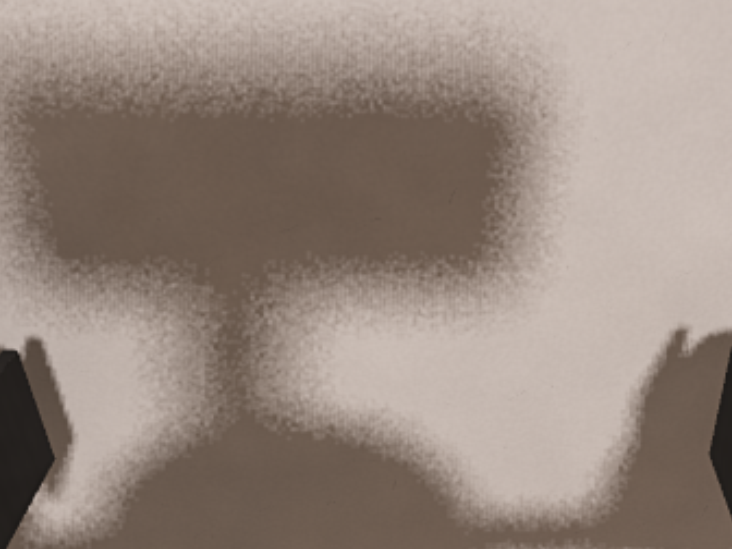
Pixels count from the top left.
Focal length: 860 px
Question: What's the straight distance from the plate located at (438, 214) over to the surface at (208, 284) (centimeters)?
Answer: About 3.3 cm.

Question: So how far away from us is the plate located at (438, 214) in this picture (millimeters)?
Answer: The camera is 113 mm from the plate located at (438, 214).

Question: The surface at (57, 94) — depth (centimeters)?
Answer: Maybe 10.5 cm.

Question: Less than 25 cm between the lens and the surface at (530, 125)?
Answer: Yes

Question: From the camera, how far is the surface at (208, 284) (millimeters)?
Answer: About 120 mm.

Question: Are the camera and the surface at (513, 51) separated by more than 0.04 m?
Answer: Yes

